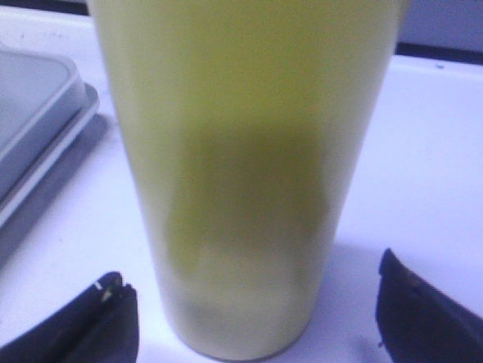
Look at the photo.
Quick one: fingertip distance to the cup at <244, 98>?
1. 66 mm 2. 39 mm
1.
